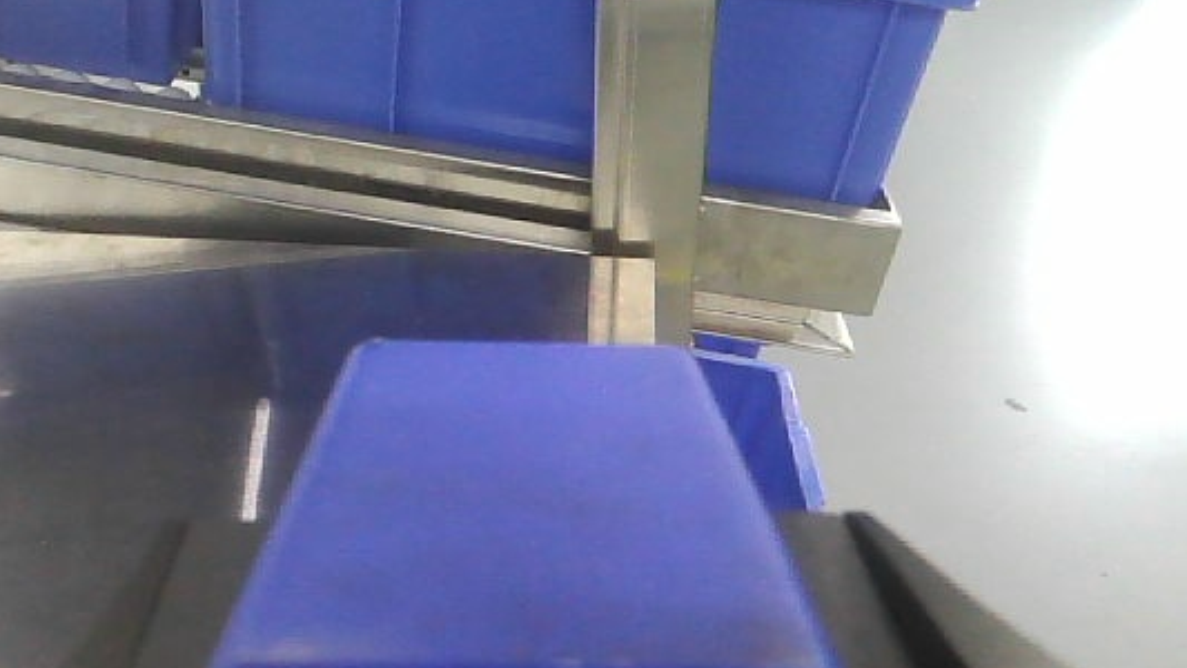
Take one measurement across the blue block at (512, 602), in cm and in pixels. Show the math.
True size ≈ 3.9 cm
Opposite edges: (241, 602), (805, 602)
Size in pixels = 805 - 241 = 564 px
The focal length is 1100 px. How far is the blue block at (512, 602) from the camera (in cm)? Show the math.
Distance = focal length · true size / size in pixels = 1100 · 3.9 / 564 = 7.6 cm
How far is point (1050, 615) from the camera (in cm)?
143.4
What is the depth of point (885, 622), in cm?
9.5
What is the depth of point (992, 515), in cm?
160.7
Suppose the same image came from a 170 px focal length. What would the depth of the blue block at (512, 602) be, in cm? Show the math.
Distance = focal length · true size / size in pixels = 170 · 3.9 / 564 = 1.2 cm
